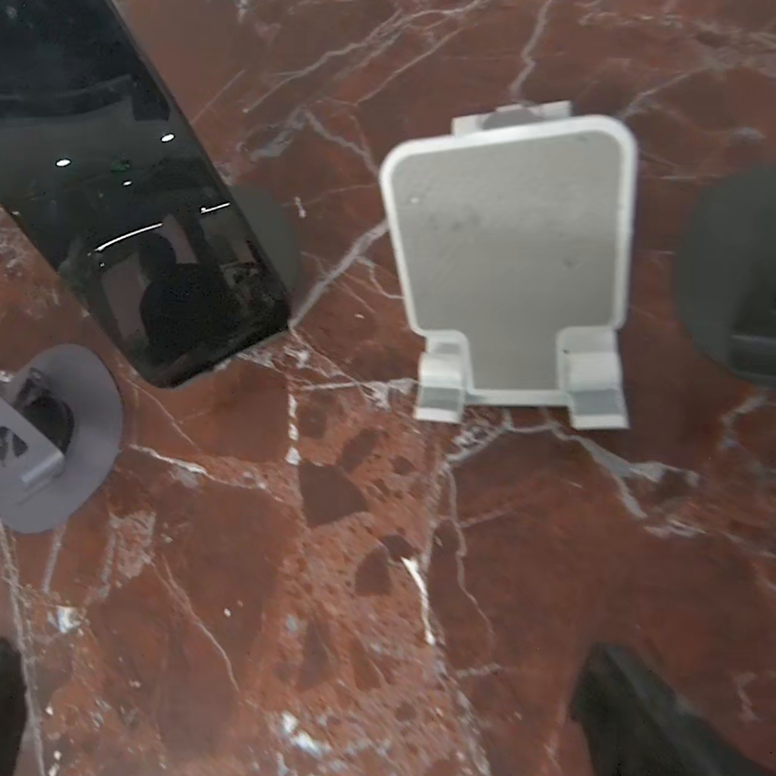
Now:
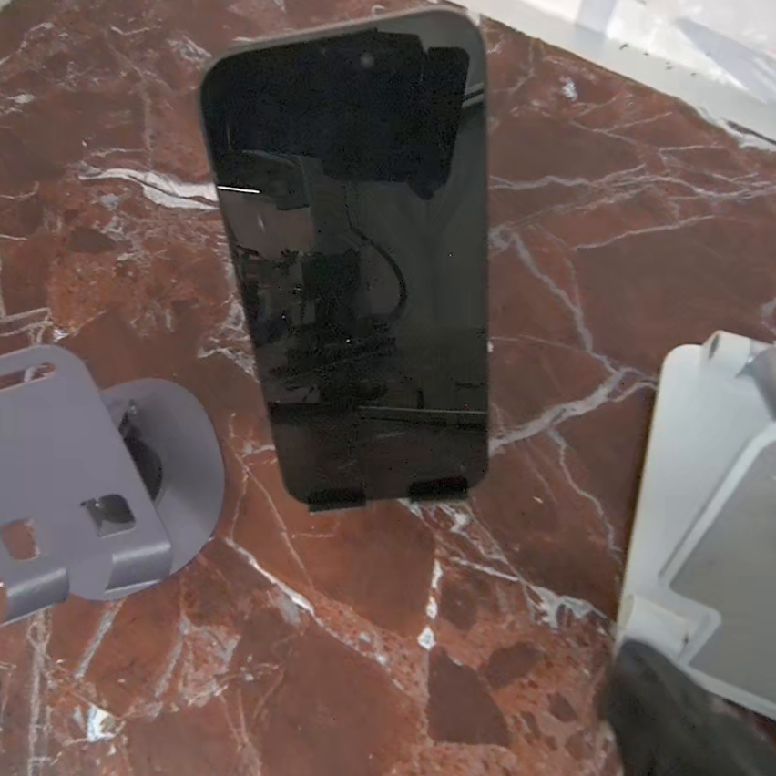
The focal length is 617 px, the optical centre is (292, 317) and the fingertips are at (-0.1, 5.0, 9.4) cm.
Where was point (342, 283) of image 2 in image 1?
[101, 197]
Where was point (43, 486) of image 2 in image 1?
out of view
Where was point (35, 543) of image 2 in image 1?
out of view
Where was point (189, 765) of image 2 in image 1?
[138, 620]
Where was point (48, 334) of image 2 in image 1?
out of view
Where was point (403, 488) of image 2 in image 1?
[236, 344]
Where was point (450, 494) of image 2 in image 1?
[276, 334]
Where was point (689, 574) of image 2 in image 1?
[423, 309]
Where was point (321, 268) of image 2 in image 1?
[71, 191]
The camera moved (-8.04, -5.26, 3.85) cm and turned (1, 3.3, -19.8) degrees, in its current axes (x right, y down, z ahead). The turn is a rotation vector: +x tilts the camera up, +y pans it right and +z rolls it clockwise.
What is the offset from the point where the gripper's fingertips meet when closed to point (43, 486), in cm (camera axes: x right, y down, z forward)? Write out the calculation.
In image 1: out of view, so can't triangulate
Estimated depth ≈ 19.5 cm
Right of the camera ≈ -7.9 cm
Down from the camera ≈ 5.0 cm
From the fingertips = (right, down, depth) − fingertips = (-7.9, 5.0, 19.5) − (-0.1, 5.0, 9.4) = (-7.8, 0.0, 10.1) cm
Between the fingers? no
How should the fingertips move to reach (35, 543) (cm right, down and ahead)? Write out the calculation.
In image 1: out of view, so can't triangulate
Estimated depth ≈ 21.2 cm
Right of the camera ≈ -8.8 cm
Down from the camera ≈ 7.3 cm
From the fingertips = (right, down, depth) − fingertips = (-8.8, 7.3, 21.2) − (-0.1, 5.0, 9.4) = (-8.7, 2.3, 11.8) cm
Between the fingers? no
